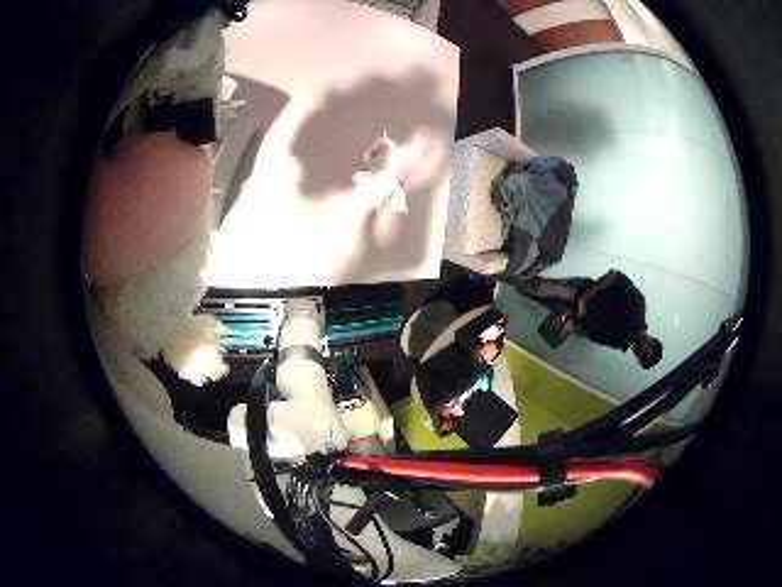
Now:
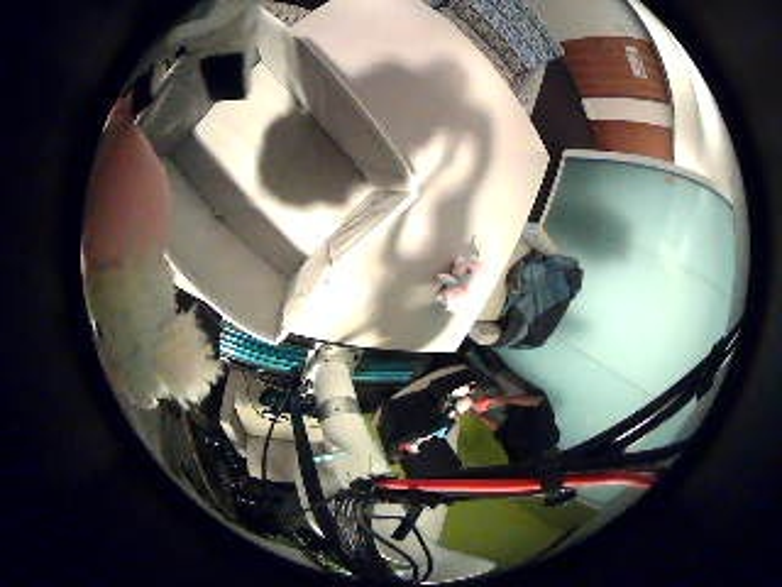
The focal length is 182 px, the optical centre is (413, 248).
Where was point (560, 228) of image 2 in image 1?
[539, 136]
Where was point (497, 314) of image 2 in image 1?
[499, 239]
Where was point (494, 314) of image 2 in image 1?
[496, 240]
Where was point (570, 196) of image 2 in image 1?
[537, 104]
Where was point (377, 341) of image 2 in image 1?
[323, 275]
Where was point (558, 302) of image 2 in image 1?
[559, 206]
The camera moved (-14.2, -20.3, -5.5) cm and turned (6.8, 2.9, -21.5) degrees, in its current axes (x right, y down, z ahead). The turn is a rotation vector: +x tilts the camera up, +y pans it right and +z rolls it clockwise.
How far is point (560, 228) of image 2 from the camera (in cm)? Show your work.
In image 1: (539, 136)
Lens distortion: too large to triangulate
Estimated depth ≈ 181.7 cm
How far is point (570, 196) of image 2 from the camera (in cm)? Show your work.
In image 1: (537, 104)
Lens distortion: too large to triangulate
Estimated depth ≈ 179.9 cm
